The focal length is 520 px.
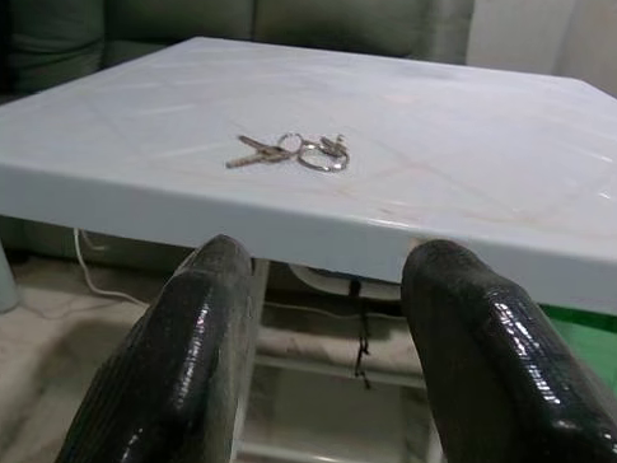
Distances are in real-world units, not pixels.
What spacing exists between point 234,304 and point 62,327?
1254 mm

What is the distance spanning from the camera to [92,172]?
1.043ft

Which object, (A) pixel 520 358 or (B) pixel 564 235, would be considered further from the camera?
(B) pixel 564 235

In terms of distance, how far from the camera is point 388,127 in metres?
0.48

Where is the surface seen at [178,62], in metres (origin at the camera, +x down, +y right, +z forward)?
(-0.225, -0.173, 0.683)

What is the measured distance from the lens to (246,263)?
0.10m

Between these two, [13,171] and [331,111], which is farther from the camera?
[331,111]

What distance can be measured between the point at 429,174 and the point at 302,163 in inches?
3.67

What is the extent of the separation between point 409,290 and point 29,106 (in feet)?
1.42

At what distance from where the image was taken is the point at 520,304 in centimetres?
7.0

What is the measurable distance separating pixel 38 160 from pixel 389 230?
8.84 inches

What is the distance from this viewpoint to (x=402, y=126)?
0.49 meters

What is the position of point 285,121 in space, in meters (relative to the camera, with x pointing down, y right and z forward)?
(-0.098, -0.021, 0.463)

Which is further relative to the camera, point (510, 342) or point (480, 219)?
point (480, 219)

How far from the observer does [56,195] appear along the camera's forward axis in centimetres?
32.1

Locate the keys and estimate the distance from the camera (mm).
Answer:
(284, 154), 380 mm

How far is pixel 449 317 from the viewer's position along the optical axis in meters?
0.08

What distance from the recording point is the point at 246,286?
0.293 feet
